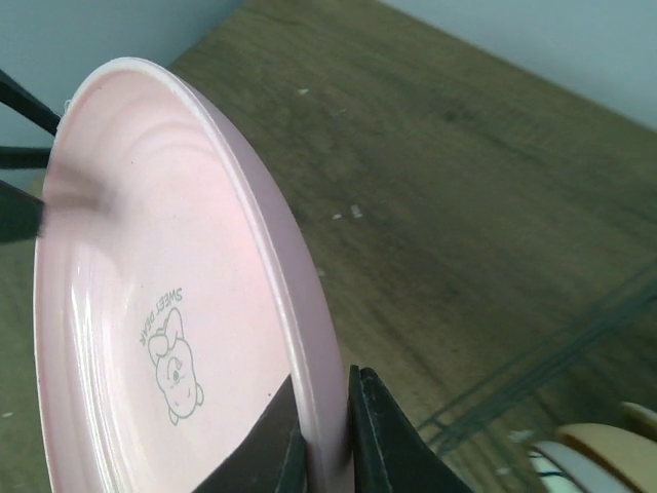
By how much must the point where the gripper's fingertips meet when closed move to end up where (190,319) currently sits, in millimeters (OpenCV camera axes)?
(-48, -9, 42)

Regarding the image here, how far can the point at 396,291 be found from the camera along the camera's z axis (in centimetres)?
35.7

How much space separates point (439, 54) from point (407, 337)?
32.4cm

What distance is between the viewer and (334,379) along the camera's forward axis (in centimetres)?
7.3

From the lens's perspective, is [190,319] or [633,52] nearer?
[190,319]

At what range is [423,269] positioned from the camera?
1.177 feet

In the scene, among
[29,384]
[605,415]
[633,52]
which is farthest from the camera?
[29,384]

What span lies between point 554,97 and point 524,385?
0.929 feet

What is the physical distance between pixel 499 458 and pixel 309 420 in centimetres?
28.5

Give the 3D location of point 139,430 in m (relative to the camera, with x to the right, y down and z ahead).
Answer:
(-0.075, 0.074, 0.159)

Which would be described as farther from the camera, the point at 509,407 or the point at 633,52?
the point at 633,52

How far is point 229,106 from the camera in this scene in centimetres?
50.4

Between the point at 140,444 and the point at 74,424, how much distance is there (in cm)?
3.8

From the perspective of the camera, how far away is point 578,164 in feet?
1.190

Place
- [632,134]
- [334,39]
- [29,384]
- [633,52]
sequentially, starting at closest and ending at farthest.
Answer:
1. [633,52]
2. [632,134]
3. [29,384]
4. [334,39]

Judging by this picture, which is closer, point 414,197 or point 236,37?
point 414,197

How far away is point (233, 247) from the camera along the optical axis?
0.120 metres

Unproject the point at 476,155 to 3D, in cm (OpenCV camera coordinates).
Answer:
(14.8, -8.9, 39.2)

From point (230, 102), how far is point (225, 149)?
470 mm

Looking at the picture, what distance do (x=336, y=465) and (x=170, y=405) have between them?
9.7 centimetres

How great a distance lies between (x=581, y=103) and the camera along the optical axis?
38.7cm

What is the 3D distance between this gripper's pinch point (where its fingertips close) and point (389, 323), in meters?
0.260

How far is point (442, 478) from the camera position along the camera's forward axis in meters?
0.051

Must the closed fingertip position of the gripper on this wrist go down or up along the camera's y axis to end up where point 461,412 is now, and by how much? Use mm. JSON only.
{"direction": "down", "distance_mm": 93}

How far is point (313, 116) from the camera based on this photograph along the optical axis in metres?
0.464

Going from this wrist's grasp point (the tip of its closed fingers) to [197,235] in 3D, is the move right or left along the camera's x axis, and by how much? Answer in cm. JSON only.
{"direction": "left", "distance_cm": 4.4}

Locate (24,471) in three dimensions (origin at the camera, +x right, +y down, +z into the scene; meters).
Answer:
(-0.286, 0.213, 0.376)
